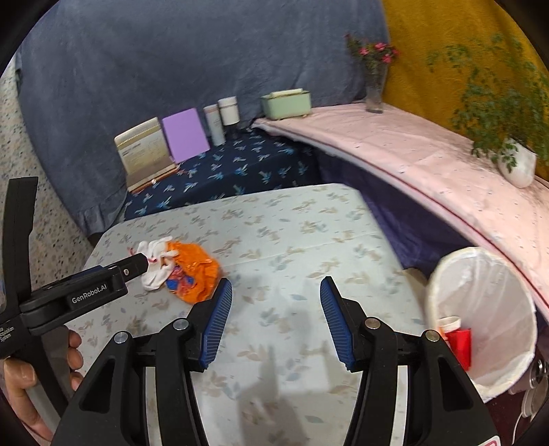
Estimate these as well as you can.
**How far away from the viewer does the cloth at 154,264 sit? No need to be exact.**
12 inches

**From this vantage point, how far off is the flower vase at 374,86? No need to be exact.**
31 inches

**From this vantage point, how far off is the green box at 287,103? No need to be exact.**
30 inches

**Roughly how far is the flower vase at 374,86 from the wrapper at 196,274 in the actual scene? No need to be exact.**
44 inches

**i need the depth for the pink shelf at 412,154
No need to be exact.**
19 inches

